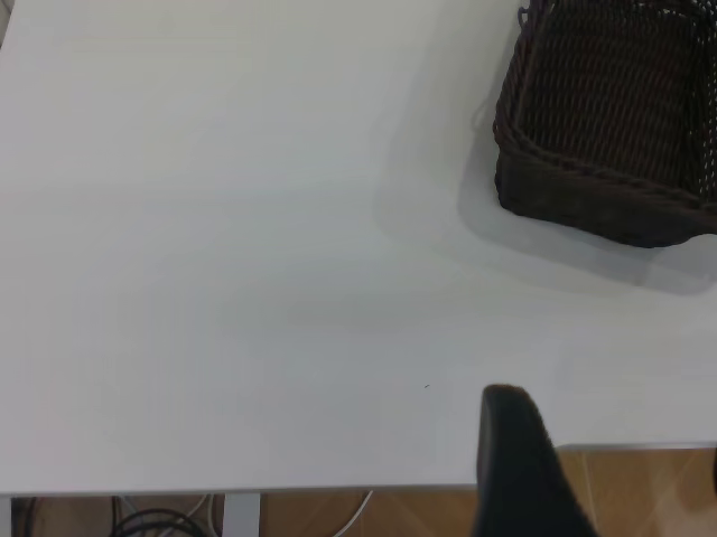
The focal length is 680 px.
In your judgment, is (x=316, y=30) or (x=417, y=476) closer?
(x=417, y=476)

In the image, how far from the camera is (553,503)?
87 mm

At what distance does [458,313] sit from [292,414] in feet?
0.456

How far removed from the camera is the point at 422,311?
0.499 m

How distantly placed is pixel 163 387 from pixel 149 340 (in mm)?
36

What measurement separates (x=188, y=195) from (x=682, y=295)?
14.91 inches

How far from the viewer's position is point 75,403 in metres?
0.463

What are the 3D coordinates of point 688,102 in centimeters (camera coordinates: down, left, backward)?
(-14.3, -26.2, -56.5)

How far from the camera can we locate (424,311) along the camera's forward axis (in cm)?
49.9

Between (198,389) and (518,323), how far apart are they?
230mm

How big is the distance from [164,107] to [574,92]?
0.334 meters

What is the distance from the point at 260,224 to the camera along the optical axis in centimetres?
52.3

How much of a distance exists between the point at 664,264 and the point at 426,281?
181 mm

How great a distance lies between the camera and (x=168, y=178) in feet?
1.757

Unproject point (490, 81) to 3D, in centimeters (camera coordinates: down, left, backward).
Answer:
(-16.7, -10.5, -58.6)

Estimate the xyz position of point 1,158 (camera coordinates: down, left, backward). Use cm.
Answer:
(-9.2, 28.2, -53.6)

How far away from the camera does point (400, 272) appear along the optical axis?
51.1cm

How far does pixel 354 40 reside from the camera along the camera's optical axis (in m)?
0.599

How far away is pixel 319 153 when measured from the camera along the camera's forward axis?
550 millimetres
